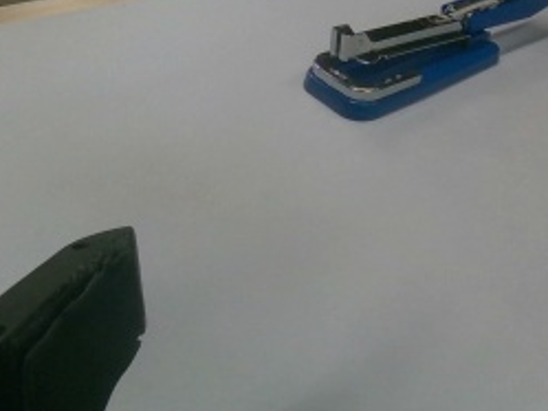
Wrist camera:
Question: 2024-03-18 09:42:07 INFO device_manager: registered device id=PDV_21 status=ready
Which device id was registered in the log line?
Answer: The registered device id is PDV_21.

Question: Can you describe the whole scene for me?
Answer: A blue and silver stapler rests near the top right of a plain, pale surface, with part of it cut off by the edge of the photo. A dark piece, likely a gripper finger, reaches in from the lower left. Most of the surface between them is empty.

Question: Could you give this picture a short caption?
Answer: Blue stapler on a white surface

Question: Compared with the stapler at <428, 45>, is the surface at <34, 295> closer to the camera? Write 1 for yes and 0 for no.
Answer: 1

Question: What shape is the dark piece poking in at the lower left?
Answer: It is a thick, angular wedge with a blunt end.

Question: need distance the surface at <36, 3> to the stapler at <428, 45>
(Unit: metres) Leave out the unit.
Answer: 0.350

